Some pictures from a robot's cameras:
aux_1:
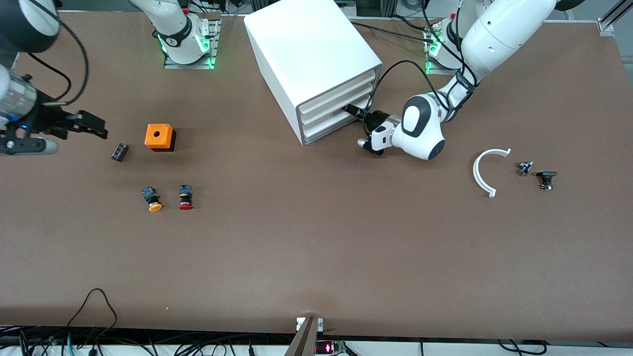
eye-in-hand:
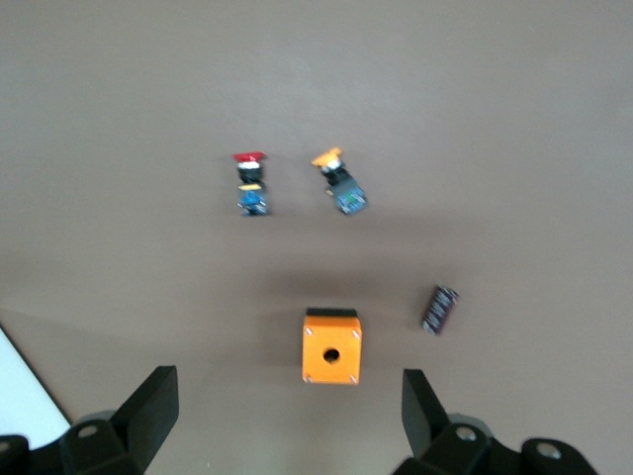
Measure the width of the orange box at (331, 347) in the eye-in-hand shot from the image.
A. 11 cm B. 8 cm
B. 8 cm
